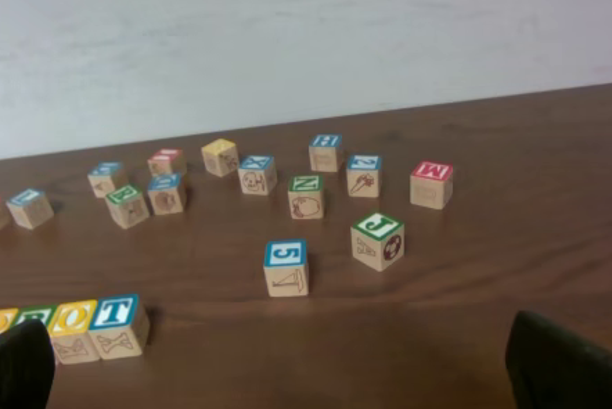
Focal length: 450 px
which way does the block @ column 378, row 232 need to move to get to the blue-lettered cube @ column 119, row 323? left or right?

left

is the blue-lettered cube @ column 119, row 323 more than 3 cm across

yes

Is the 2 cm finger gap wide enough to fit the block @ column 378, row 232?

no

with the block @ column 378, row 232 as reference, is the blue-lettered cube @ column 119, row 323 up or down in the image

down

